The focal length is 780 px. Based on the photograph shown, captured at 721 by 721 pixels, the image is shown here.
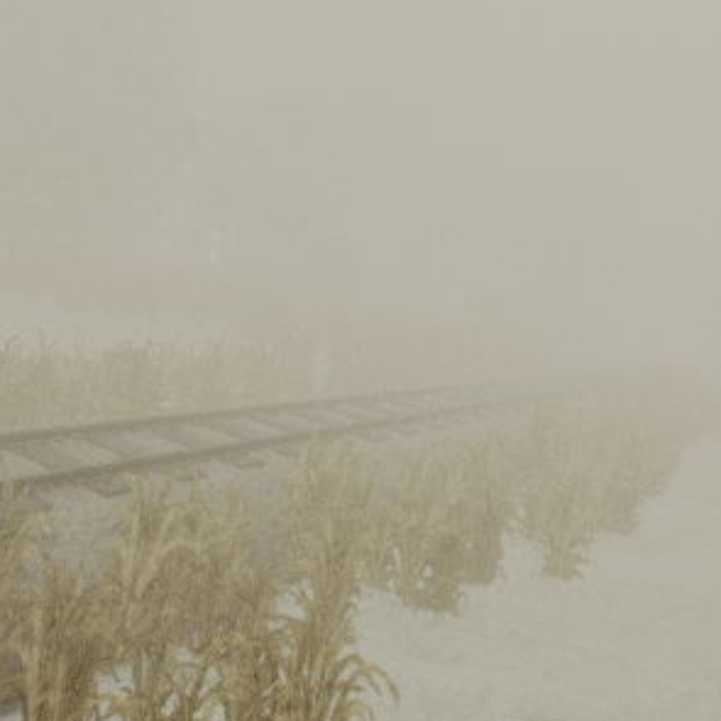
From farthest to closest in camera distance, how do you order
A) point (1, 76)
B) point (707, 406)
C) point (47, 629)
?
1. point (1, 76)
2. point (707, 406)
3. point (47, 629)

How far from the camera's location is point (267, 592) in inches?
330

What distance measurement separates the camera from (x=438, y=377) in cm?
2742

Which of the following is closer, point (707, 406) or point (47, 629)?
point (47, 629)

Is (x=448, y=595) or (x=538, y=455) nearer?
(x=448, y=595)

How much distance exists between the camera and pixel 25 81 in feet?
96.7

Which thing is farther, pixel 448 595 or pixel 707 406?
pixel 707 406

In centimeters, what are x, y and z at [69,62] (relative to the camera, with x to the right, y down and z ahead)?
(-1187, -1218, 3051)

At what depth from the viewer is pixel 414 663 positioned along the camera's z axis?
9760 millimetres

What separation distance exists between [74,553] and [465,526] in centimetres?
497

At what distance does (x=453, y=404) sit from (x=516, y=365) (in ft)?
42.2

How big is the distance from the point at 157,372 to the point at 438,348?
1219cm

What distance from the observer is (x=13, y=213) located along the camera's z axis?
102 ft

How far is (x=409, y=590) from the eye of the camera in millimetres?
10142

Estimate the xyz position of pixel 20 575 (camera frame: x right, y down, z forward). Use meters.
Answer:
(-2.90, 1.76, 7.31)

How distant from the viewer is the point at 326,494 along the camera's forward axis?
10.3 meters

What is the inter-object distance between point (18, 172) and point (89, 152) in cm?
510

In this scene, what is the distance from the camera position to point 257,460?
1234cm

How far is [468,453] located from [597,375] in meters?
22.6

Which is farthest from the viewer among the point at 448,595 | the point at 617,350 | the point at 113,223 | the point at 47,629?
the point at 617,350
